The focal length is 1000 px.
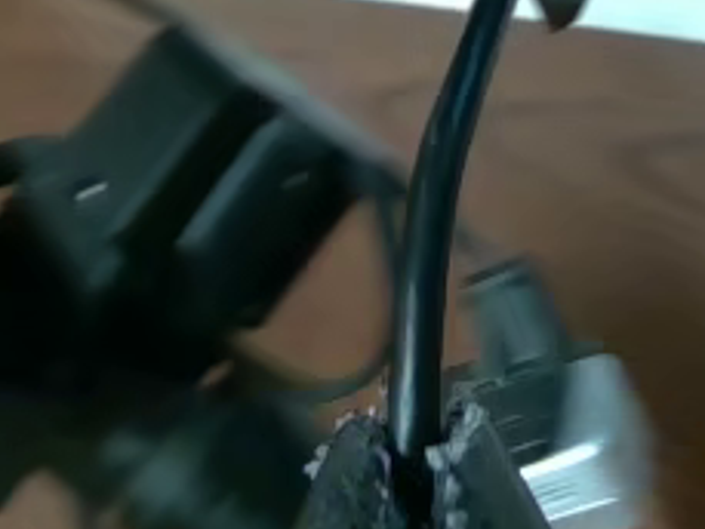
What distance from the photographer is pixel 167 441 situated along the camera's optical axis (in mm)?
265

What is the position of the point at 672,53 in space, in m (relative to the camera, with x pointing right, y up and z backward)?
(0.221, 0.145, -0.669)

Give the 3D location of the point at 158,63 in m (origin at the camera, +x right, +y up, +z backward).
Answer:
(-0.051, 0.053, -0.261)

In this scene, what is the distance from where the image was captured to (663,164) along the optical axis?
0.624 meters

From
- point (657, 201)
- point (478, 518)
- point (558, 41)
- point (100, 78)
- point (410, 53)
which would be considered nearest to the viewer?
point (478, 518)

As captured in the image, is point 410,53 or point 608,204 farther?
point 410,53

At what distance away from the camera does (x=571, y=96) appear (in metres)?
0.680

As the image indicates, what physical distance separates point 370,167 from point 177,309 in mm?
63

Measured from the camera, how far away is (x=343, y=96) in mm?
758

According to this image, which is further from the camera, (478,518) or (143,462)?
(143,462)

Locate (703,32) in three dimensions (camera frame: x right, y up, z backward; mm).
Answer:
(239, 158, -656)

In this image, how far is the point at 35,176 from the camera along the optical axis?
0.868ft

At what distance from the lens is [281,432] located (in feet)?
0.910

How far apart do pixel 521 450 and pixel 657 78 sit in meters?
0.487

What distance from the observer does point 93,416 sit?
260mm

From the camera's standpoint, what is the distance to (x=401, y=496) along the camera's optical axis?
0.087 meters

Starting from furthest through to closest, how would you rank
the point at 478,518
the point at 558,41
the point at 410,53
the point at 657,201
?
the point at 410,53
the point at 558,41
the point at 657,201
the point at 478,518

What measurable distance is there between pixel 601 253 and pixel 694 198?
6.7 centimetres

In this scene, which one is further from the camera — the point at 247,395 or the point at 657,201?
the point at 657,201

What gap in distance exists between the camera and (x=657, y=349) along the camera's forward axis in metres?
0.561

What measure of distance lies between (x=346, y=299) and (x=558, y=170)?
16.2 cm

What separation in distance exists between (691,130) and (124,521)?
481 mm

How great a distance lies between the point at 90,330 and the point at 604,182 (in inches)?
17.61
